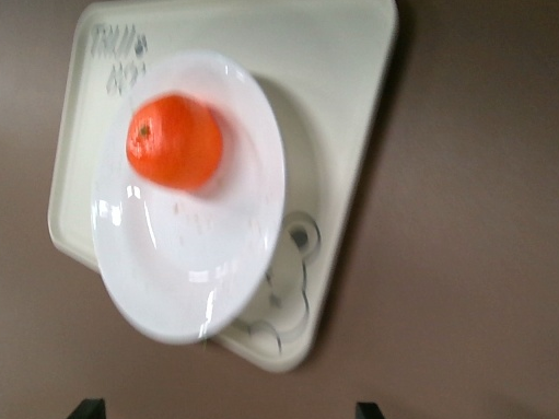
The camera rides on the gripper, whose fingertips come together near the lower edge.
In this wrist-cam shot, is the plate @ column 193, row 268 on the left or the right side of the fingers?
left

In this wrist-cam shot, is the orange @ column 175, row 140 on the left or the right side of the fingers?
left

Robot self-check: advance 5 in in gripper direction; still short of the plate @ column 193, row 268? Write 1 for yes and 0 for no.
1

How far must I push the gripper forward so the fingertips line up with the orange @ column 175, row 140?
about 0.147 m

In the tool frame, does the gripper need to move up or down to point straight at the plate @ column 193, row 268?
up

